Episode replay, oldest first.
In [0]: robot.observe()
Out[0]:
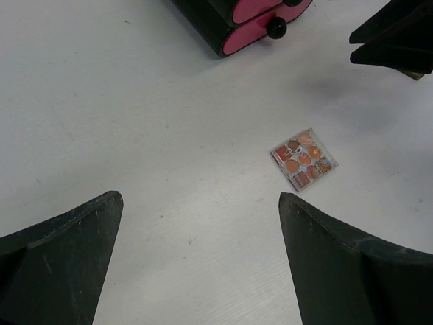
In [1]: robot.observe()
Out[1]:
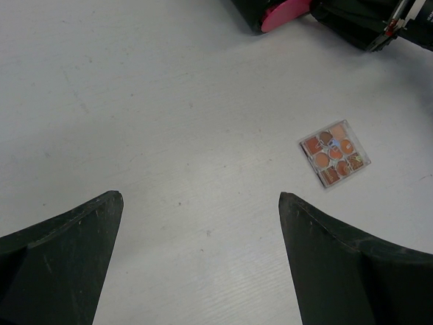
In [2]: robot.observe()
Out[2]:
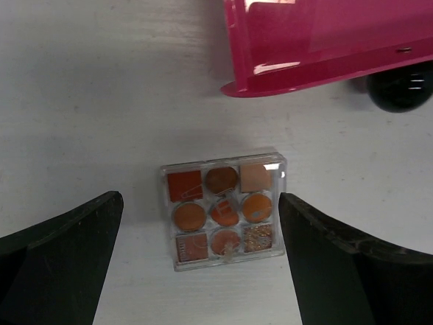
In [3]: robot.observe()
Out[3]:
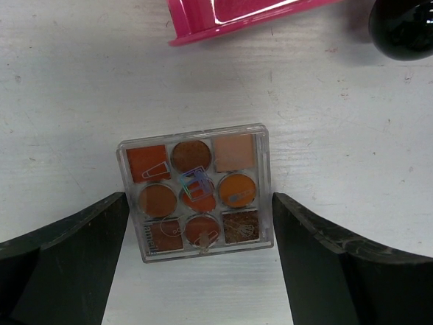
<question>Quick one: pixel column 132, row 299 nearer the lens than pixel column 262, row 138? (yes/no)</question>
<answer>No.</answer>
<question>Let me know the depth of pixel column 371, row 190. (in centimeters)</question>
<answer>15.8</answer>
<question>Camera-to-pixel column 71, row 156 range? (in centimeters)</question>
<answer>14.1</answer>
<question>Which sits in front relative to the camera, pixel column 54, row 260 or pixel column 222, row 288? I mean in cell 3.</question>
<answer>pixel column 54, row 260</answer>
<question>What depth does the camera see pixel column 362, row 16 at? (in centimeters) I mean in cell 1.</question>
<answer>35.5</answer>
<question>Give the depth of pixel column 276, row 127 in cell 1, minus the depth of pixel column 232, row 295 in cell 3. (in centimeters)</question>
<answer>18.6</answer>
